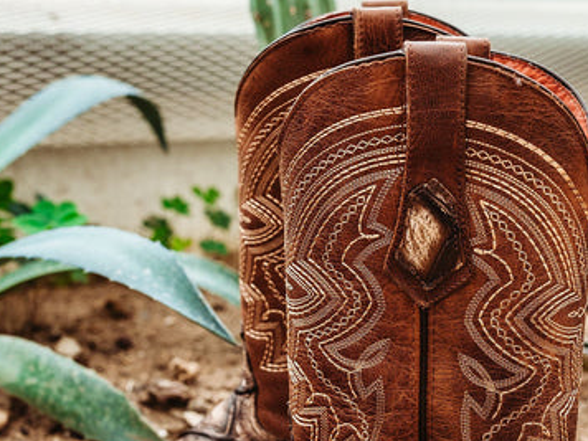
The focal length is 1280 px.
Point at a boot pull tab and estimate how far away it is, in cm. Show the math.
Position in the image: (433, 174)
Edges: (426, 306), (436, 45)
Apparent size = sqrt((436 - 426)**2 + (306 - 45)**2) = 261 px
True size ~ 12.6 cm
Depth = focal length * true size / apparent size = 1280 * 12.6 / 261 = 61.8 cm
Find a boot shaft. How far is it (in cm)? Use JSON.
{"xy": [435, 296], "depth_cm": 63.4}
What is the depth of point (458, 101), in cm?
60.4
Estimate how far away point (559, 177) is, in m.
0.620
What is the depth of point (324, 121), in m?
0.626
